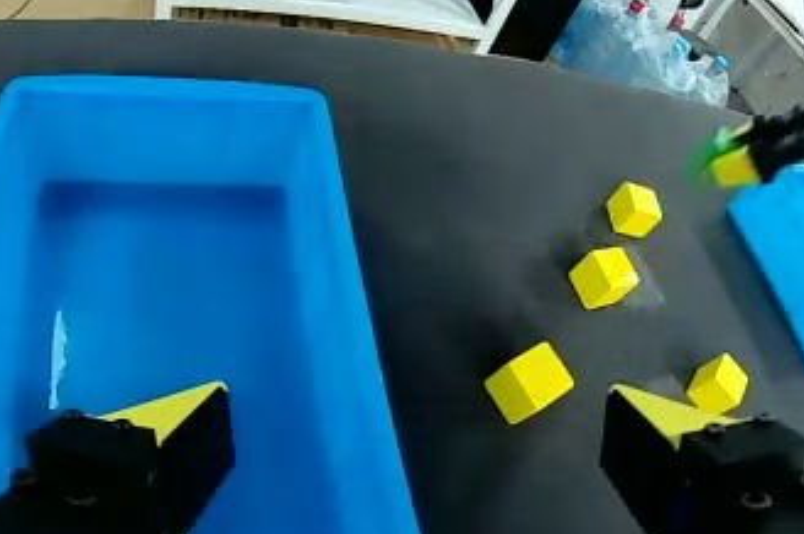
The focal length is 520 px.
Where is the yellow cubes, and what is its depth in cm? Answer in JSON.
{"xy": [533, 380], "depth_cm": 24.8}
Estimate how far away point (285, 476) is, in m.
0.203
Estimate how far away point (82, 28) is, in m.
0.318
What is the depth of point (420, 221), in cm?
32.4
